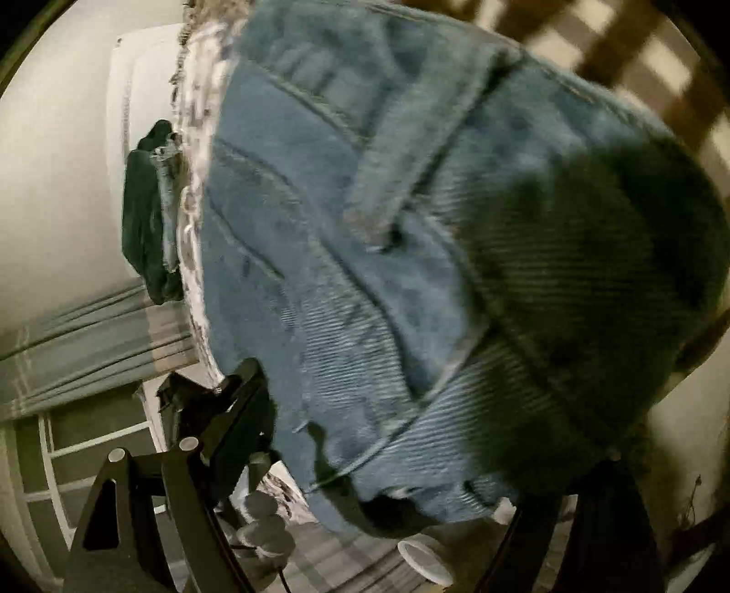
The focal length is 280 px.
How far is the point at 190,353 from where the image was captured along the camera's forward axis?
5.249ft

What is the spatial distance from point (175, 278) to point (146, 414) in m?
0.853

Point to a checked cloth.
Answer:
[638,54]

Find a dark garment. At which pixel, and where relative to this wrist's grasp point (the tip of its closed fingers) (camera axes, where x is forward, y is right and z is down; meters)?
(146, 219), offset (0.930, -1.093, -0.495)

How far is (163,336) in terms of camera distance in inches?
62.72

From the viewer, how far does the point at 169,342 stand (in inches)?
62.01

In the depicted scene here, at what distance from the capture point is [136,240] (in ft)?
3.720

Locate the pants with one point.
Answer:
(365, 255)

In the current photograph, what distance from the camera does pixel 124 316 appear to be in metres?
1.563

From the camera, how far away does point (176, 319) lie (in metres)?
1.722

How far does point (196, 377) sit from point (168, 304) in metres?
0.634

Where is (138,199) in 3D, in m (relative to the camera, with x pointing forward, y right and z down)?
(1.036, -1.162, -0.573)

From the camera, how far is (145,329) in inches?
62.31

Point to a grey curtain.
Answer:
(91, 337)

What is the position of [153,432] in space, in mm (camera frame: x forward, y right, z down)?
(1159, -1186, 687)

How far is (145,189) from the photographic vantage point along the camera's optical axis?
100.5 cm
